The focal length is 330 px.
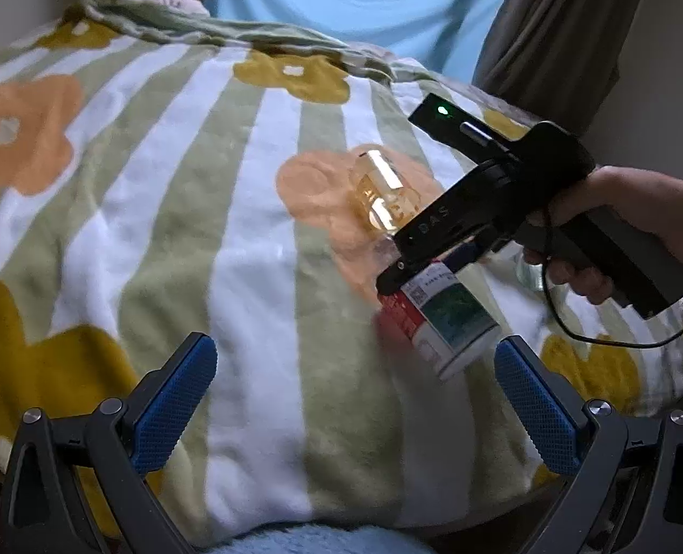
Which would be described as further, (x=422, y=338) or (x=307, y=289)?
(x=307, y=289)

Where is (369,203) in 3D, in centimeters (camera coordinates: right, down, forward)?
(3.1, -8.2, 36.3)

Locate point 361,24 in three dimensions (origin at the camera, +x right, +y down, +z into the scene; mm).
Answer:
(64, -919, 962)

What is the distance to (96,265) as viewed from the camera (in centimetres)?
20.8

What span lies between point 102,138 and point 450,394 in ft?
1.576

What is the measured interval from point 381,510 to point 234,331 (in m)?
0.171

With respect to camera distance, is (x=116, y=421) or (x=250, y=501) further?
(x=250, y=501)

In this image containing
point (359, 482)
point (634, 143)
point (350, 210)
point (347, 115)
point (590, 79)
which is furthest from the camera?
point (590, 79)

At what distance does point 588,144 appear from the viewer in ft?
3.503

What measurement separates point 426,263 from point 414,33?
1.212 m

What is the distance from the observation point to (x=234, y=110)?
0.436 meters

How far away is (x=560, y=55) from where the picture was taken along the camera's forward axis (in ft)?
2.915

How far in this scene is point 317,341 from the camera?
0.248 m

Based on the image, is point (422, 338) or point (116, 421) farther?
point (422, 338)

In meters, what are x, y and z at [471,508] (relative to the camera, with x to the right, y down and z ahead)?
(0.108, 0.205, 0.221)

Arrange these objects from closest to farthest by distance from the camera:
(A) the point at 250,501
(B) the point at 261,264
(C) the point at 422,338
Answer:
(A) the point at 250,501 → (C) the point at 422,338 → (B) the point at 261,264

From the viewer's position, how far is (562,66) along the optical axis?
0.928 metres

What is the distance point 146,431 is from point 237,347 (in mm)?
159

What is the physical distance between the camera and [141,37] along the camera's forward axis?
0.492 m

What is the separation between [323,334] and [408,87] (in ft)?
2.190

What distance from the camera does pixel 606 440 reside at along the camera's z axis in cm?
5.2

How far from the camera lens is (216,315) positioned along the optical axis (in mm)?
233

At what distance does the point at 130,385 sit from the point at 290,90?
0.538m
